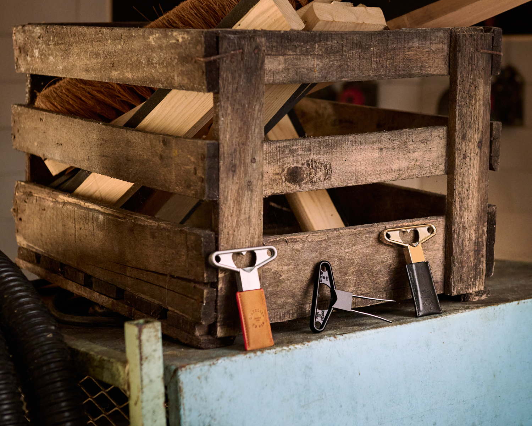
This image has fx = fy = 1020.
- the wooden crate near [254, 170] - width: 36 centimetres
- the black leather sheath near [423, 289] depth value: 131 centimetres
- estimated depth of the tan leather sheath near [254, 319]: 118 centimetres
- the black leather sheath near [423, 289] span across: 3 centimetres
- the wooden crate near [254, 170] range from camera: 118 centimetres
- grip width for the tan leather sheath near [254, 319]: 3 centimetres
